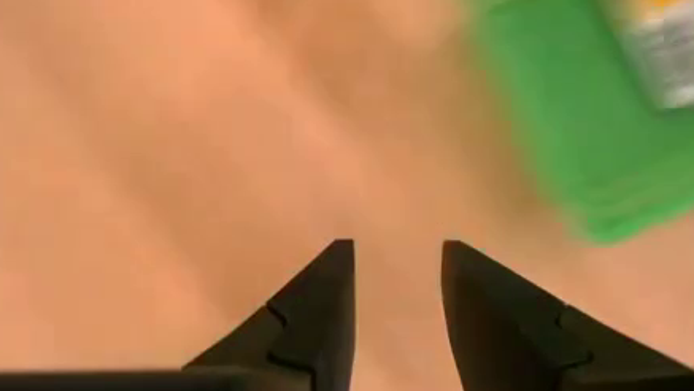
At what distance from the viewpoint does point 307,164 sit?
0.228 metres

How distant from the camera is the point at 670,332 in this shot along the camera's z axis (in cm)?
22.3

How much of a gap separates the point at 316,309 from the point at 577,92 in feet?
0.634

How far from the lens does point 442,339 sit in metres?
0.224

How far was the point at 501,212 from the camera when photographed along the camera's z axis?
0.740 feet

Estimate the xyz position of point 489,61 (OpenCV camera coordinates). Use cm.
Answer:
(6.4, -6.0, 22.7)

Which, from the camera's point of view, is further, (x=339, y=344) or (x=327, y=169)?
(x=327, y=169)

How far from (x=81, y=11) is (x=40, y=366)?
15.7 cm

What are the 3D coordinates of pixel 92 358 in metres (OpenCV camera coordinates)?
(-0.109, 0.070, 0.226)

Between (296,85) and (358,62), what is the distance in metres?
0.029

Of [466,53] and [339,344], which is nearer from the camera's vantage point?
[339,344]

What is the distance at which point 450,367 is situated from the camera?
0.735 feet

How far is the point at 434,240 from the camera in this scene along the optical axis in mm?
226

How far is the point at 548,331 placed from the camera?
0.067 meters

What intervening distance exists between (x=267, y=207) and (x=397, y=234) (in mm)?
58

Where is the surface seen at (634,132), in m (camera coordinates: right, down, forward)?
(0.126, -0.027, 0.221)

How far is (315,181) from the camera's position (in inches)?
8.95

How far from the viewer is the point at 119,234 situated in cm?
22.8

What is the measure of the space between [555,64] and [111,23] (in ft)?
0.654

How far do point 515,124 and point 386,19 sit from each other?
0.074 meters
